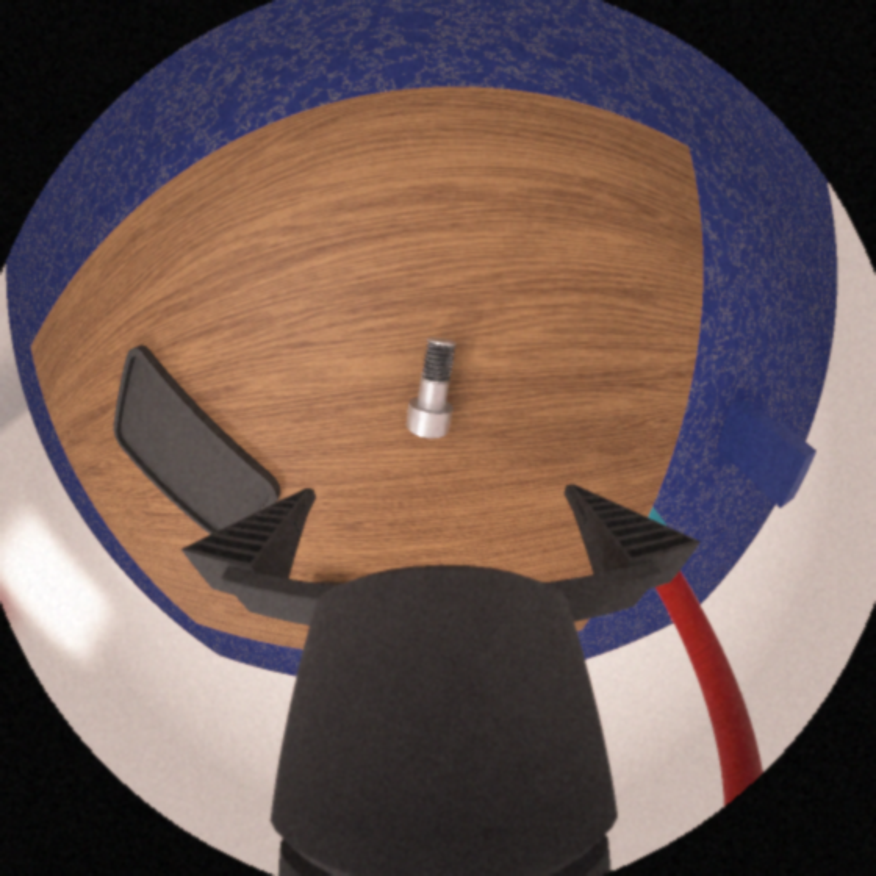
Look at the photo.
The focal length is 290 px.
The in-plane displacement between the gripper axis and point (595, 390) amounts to 130 mm to the right and 8 mm up.
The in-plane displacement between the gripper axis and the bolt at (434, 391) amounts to 3 mm to the left and 14 mm up.
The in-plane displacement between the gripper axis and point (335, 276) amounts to 69 mm to the left and 92 mm up.
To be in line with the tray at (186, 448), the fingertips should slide 259 mm to the left.
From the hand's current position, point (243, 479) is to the left.
